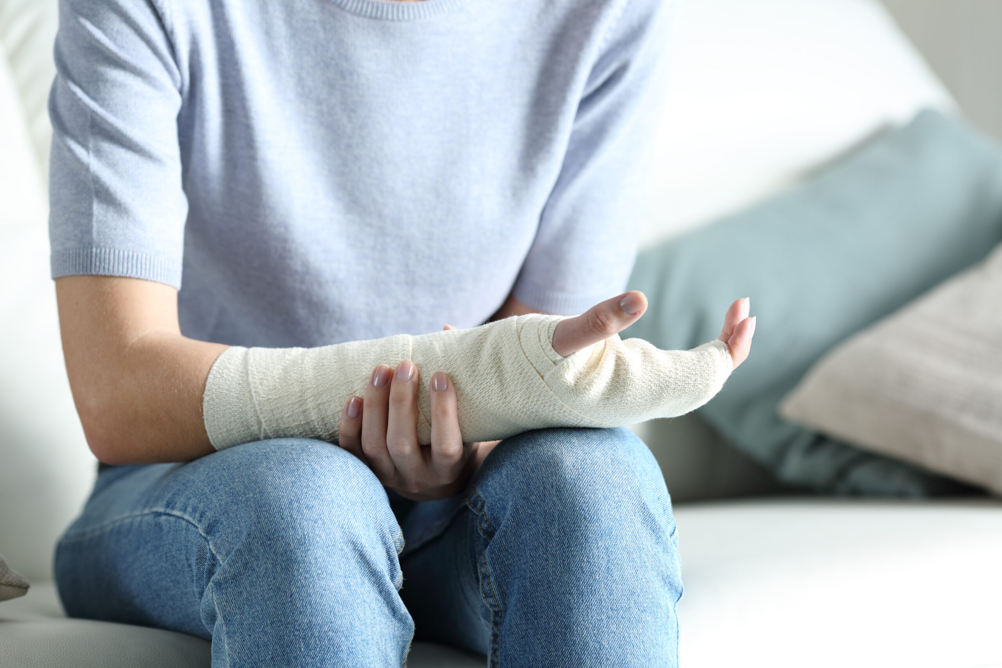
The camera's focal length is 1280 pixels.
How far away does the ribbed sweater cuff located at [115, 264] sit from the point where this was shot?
Approx. 32.8 in.
